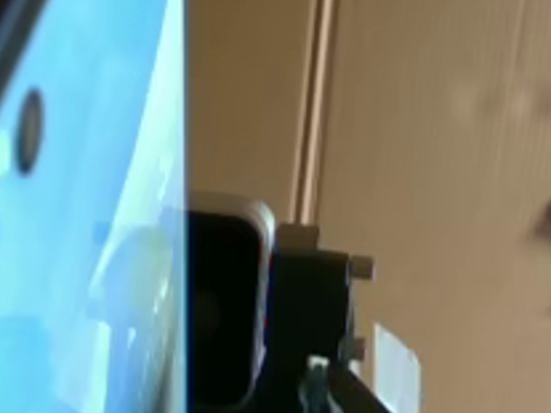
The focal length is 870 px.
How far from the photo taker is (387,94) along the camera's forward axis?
3.010 ft

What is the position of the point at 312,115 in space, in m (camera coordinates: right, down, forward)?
(0.036, -0.096, 0.920)

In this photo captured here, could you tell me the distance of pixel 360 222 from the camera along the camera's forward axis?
0.962 metres

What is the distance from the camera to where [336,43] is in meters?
0.898

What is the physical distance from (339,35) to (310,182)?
15.9cm

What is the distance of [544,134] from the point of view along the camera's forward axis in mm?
941

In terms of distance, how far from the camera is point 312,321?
189mm

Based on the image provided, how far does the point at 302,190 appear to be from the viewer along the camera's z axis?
94.7cm

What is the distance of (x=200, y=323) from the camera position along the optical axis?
7.09 inches

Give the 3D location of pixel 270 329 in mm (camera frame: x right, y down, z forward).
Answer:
(-2, 25, 185)

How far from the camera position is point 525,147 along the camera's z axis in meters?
0.944

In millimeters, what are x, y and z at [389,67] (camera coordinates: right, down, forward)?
(114, -143, 908)

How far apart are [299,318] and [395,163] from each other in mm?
767

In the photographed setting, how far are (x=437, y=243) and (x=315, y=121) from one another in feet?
0.618

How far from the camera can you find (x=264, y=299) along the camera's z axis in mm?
182
